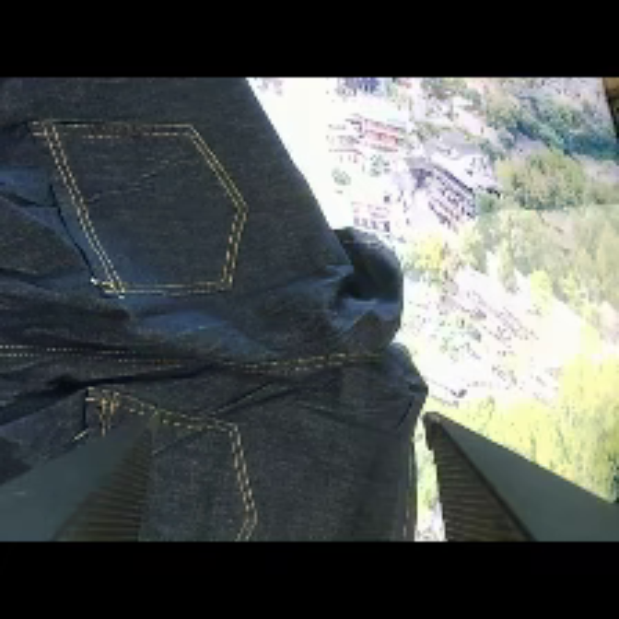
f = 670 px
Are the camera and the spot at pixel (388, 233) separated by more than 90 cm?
No.
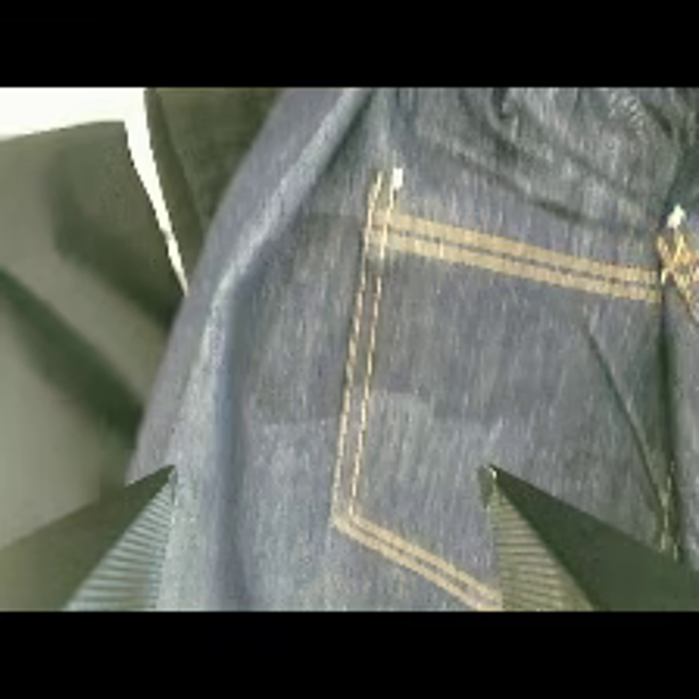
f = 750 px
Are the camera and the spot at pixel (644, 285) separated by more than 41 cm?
No.
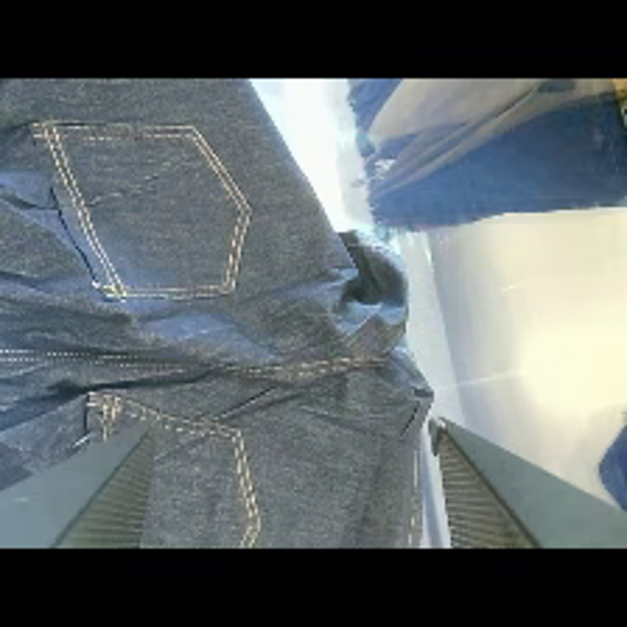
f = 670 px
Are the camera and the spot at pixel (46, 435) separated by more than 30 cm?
Yes.
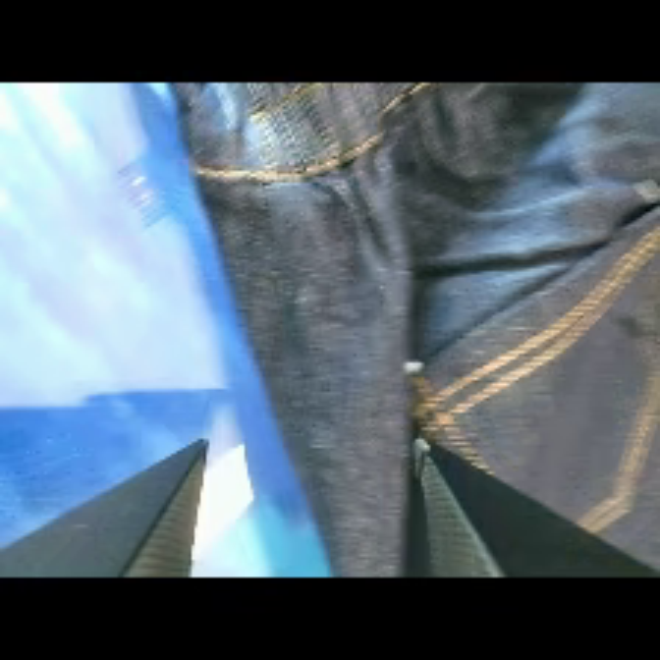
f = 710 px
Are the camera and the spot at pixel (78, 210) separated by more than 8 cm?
Yes.
